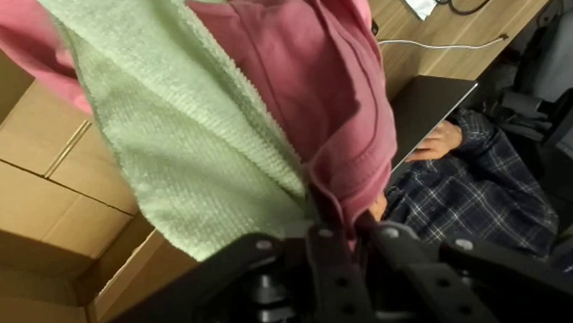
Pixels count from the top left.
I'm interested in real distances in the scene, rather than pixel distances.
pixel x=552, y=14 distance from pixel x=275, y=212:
2.198 metres
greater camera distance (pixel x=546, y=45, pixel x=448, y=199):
pixel x=546, y=45
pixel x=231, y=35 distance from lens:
0.168 metres
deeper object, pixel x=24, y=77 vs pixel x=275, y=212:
pixel x=24, y=77
